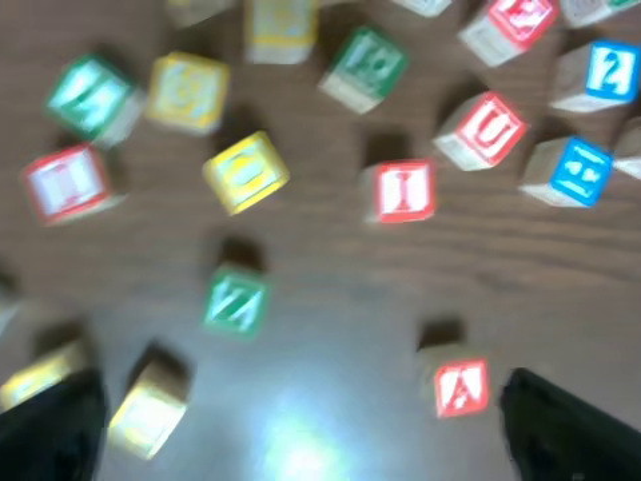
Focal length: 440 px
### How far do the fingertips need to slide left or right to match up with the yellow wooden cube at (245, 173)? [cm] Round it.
3 left

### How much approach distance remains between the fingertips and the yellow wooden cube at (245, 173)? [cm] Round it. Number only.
14

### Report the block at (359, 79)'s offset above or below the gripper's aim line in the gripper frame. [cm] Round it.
5 up

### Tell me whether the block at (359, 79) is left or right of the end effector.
right

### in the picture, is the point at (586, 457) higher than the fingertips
No.

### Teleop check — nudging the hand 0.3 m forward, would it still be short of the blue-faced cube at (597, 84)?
No.

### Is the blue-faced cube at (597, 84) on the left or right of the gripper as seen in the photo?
right

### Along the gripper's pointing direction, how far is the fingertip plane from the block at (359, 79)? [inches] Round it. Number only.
7

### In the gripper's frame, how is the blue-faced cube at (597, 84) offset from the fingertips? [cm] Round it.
16 right, 5 up, 18 forward

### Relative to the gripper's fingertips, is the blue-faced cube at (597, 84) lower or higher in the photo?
Higher.

